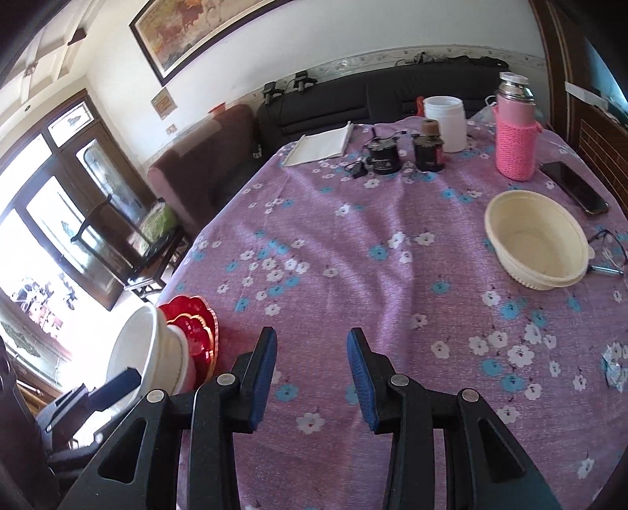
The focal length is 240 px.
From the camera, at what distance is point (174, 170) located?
45.08 inches

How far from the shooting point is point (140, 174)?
8.347 feet

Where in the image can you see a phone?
(575, 188)

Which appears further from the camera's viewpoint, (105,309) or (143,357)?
(105,309)

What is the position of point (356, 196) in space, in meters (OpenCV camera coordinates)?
(0.080, -0.127, 0.392)

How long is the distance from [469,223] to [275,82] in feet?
5.789

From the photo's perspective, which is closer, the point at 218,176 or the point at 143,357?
the point at 143,357

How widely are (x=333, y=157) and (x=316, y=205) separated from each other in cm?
20.2

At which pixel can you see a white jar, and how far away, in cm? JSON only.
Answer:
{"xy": [445, 121], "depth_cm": 34.0}

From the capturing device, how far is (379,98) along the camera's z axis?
1.096 m

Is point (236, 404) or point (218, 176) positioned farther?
point (218, 176)

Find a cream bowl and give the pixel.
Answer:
[538, 243]

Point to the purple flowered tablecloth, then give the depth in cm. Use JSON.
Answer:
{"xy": [353, 243], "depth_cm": 32.6}

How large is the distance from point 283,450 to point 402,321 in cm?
16.9

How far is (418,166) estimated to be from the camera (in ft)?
1.249

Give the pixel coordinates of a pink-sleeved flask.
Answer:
(514, 144)

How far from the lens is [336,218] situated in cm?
37.3

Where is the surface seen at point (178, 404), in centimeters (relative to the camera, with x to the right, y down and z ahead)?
(-4.5, 4.6, 6.4)

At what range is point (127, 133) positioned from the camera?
2046 millimetres

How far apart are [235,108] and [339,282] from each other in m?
1.871

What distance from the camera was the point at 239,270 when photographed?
0.381 meters

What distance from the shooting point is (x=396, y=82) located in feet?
3.314
